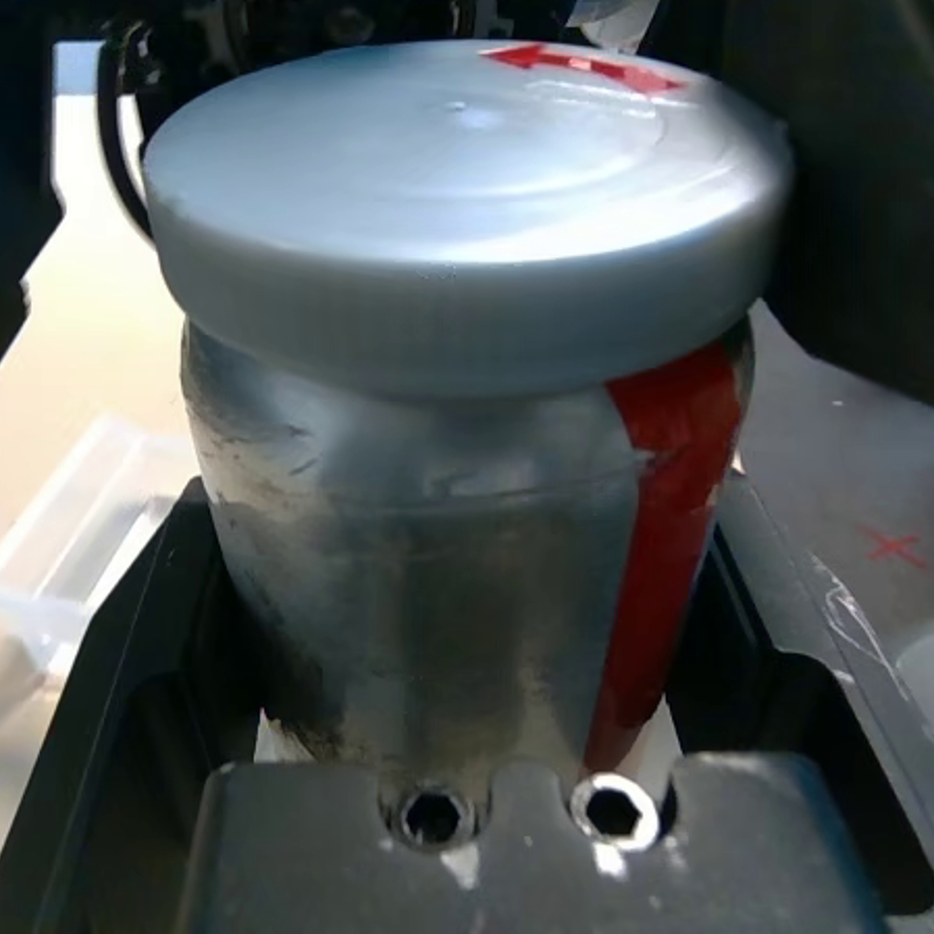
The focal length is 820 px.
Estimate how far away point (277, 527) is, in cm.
8.0
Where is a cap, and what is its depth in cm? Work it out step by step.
Pixel: (460, 217)
Edges: (152, 218), (779, 218)
Span in the image = 779 − 152 = 627 px
Real span ≈ 5.2 cm
Distance from the camera = focal length × real span / span in the image = 820 × 5.2 / 627 = 6.8 cm
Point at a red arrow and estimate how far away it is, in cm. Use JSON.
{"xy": [635, 75], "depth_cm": 8.2}
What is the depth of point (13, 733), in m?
0.251
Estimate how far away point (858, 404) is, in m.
1.411
